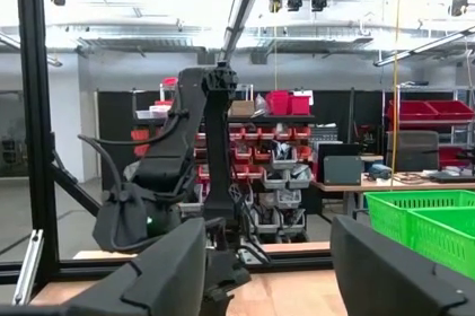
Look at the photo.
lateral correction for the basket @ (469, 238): right
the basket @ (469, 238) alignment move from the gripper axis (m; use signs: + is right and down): 0.19, 0.11
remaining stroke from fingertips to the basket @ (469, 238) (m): 0.17
